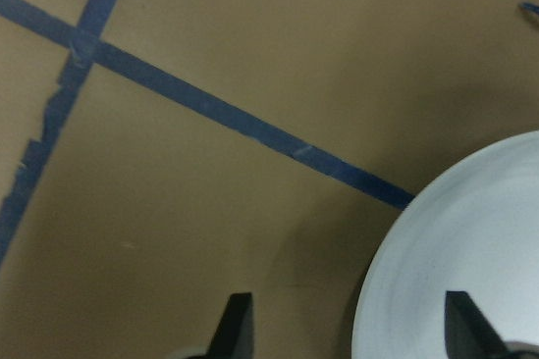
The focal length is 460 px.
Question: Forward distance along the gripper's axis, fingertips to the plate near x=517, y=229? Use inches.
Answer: 3 inches.

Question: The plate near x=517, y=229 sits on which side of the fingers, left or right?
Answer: Right.

